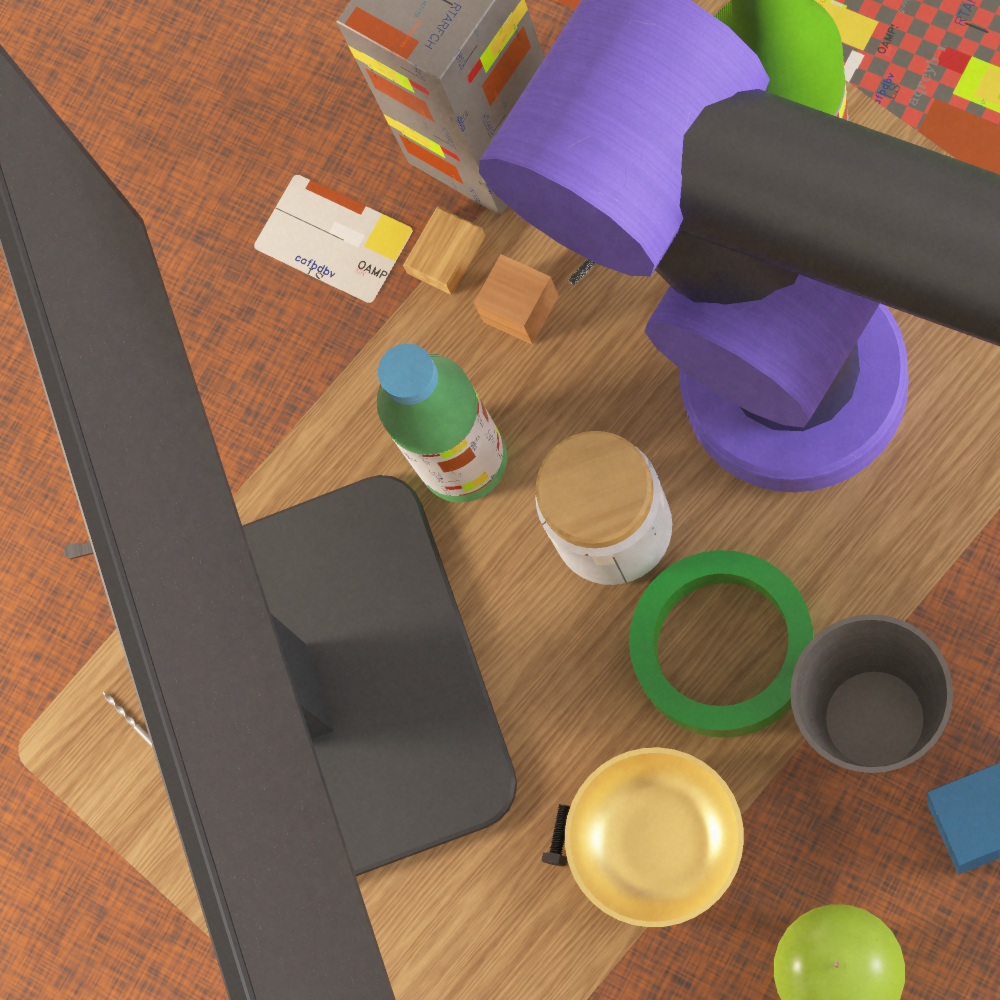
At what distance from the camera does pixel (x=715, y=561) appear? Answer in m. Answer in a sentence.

The depth at pixel (x=715, y=561) is 1.43m.

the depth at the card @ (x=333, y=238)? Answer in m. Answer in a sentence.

The picture puts the card @ (x=333, y=238) at a depth of 1.55m.

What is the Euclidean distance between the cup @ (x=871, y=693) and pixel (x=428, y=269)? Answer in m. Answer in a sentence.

The segment joining the cup @ (x=871, y=693) and pixel (x=428, y=269) has a length of 0.37m.

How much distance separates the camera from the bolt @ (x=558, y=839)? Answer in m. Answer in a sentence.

The camera is separated from the bolt @ (x=558, y=839) by 1.42m.

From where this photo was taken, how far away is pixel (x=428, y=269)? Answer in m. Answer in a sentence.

The distance from the camera to pixel (x=428, y=269) is 1.51m.

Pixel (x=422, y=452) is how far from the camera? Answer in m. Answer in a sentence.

The z-distance from the camera to pixel (x=422, y=452) is 1.39m.

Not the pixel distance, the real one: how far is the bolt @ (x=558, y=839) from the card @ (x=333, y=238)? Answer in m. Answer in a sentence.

The 3D distance between the bolt @ (x=558, y=839) and the card @ (x=333, y=238) comes to 0.40m.

